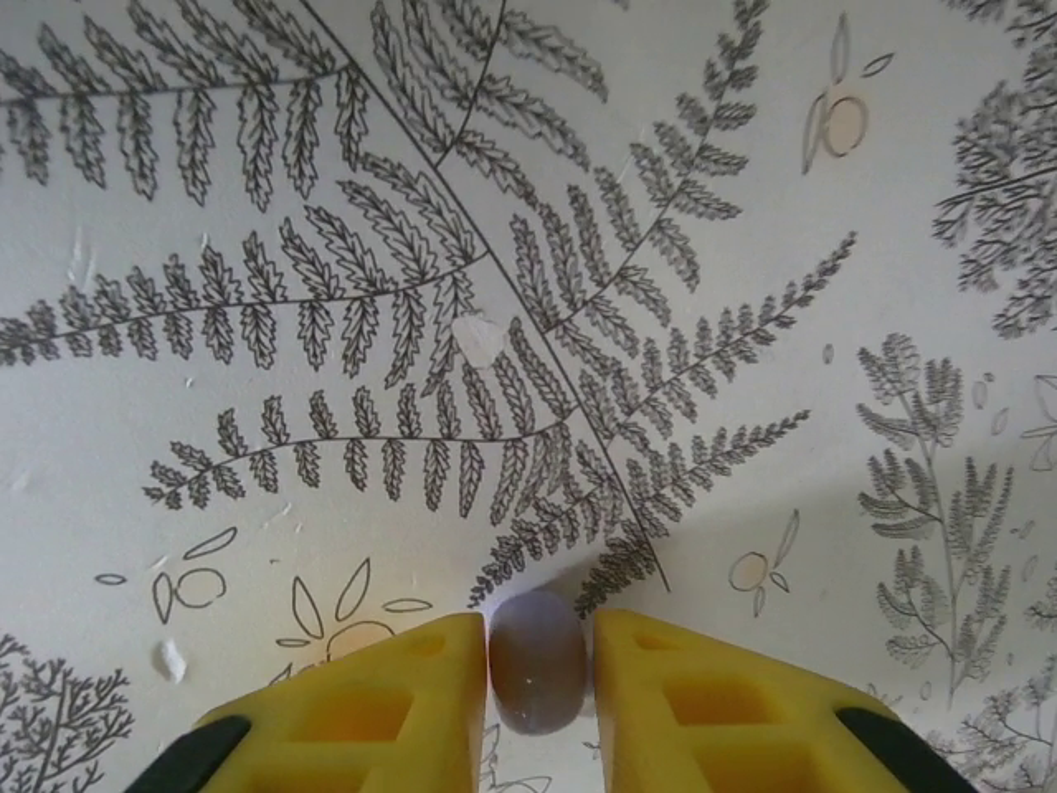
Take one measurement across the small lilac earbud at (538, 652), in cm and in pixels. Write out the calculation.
Real size ~ 2.1 cm
Edge pixels: (538, 588), (538, 734)
Size in pixels = 734 - 588 = 146 px
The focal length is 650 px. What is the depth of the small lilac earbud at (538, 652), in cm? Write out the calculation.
Depth = focal length * real size / size in pixels = 650 * 2.1 / 146 = 9.3 cm
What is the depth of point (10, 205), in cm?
6.1
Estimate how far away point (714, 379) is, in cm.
9.6
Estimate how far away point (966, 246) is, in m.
0.103
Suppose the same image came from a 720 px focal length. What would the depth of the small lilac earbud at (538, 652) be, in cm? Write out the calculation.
Depth = focal length * real size / size in pixels = 720 * 2.1 / 146 = 10.4 cm
